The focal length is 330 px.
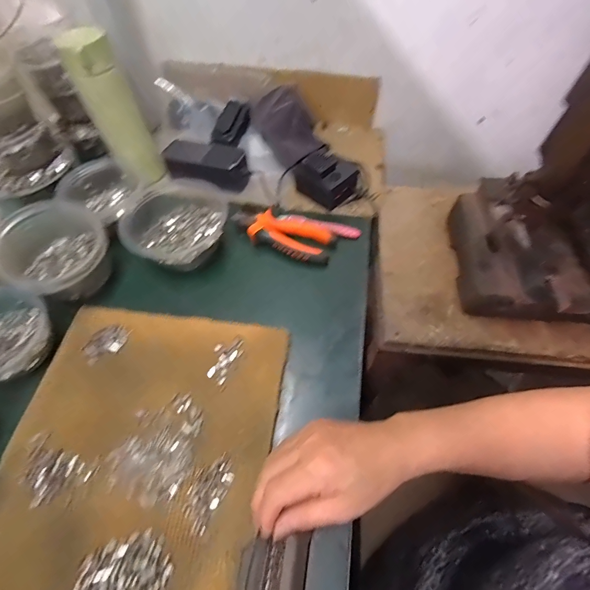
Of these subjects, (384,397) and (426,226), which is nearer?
(426,226)

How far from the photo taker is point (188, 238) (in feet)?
1.55

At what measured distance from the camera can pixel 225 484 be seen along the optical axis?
12.19 inches

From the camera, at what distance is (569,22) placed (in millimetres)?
415

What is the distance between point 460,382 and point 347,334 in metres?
0.61

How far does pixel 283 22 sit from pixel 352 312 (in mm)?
504

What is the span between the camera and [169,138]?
594mm

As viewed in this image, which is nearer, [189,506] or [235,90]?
[189,506]

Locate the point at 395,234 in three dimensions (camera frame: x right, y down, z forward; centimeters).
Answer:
(15.4, -9.3, 50.3)

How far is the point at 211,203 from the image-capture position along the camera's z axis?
53.2 centimetres

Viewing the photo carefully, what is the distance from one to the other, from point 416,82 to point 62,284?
603mm

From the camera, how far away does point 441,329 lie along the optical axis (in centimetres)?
42.1

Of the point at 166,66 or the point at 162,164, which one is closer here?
the point at 162,164

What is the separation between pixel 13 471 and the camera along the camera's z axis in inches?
12.47

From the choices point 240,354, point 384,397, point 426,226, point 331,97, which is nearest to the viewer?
point 240,354

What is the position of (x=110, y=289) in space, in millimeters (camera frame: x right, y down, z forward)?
(-247, -7, 437)

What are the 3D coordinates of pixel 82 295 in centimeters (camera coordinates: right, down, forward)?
(-27.7, 0.1, 42.8)

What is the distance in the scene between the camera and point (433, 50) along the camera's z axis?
62.0 cm

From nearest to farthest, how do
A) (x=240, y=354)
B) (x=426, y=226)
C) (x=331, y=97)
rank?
(x=240, y=354) → (x=426, y=226) → (x=331, y=97)

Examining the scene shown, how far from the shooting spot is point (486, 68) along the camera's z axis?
1.845 ft

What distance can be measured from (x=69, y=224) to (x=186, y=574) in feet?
1.37

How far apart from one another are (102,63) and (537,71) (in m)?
0.61

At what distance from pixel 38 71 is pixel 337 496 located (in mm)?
640
